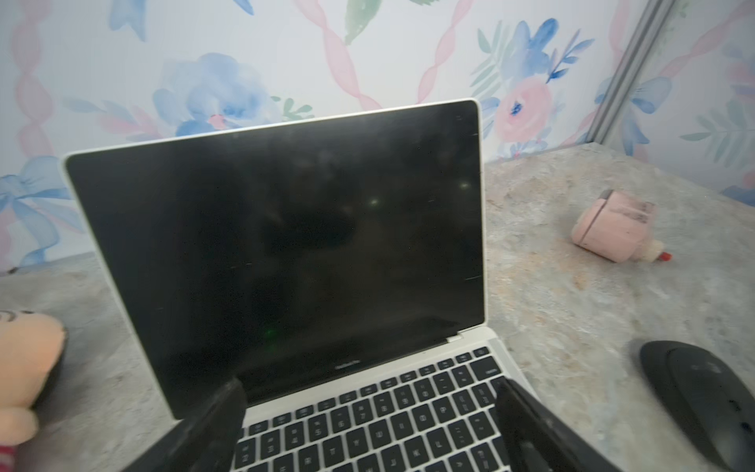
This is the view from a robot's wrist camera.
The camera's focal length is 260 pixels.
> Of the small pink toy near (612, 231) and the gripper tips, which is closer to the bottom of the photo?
The gripper tips
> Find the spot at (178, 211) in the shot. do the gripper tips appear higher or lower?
Lower
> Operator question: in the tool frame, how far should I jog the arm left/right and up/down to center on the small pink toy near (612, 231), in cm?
Right: 29.6 centimeters; down: 5.0 centimeters
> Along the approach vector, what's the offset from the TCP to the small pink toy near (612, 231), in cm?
23.1 centimeters
